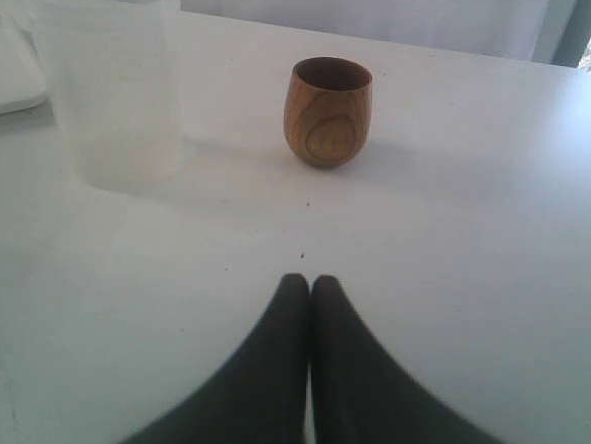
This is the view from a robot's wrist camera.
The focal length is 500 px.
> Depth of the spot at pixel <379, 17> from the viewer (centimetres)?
70.8
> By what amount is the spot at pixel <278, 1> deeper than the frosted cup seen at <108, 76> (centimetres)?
39.3
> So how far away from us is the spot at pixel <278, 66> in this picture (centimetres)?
60.4
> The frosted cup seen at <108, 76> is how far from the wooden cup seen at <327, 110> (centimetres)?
15.7
